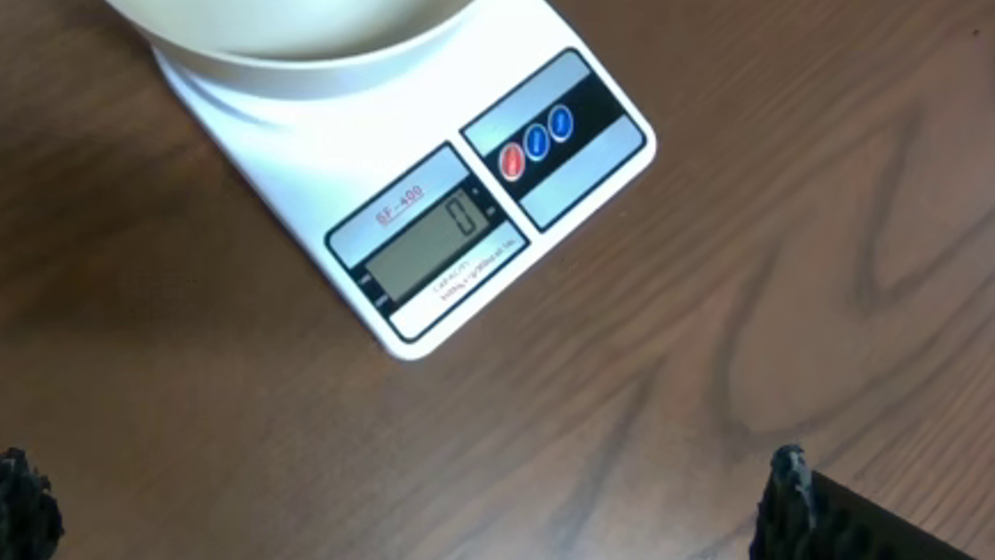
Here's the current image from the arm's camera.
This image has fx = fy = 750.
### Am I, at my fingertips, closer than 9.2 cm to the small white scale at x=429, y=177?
no

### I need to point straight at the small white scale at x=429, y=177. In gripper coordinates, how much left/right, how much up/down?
0.8 cm to the right / 3.9 cm down

